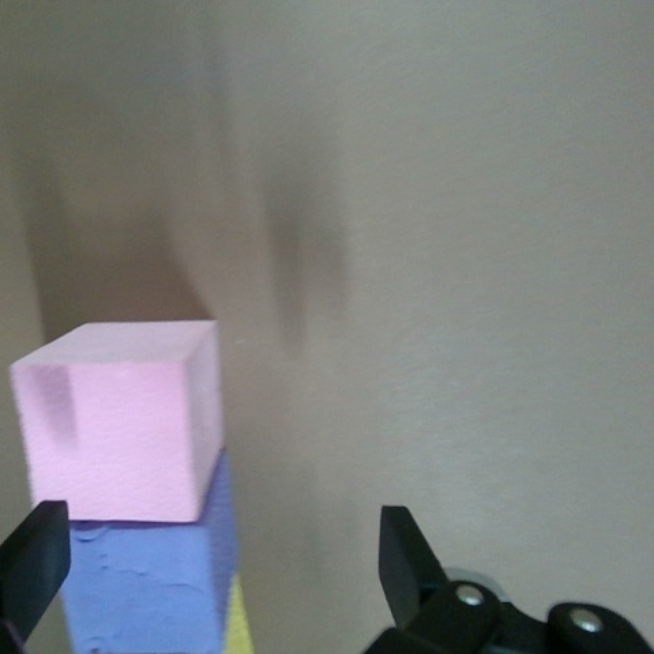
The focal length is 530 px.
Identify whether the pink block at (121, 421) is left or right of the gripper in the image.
Left.

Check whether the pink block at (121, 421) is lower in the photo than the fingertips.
No.

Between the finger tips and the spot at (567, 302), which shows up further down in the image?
The finger tips.

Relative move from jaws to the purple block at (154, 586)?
30 millimetres left / 38 millimetres down / 33 millimetres forward.

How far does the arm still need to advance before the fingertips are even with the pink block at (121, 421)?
14 millimetres.

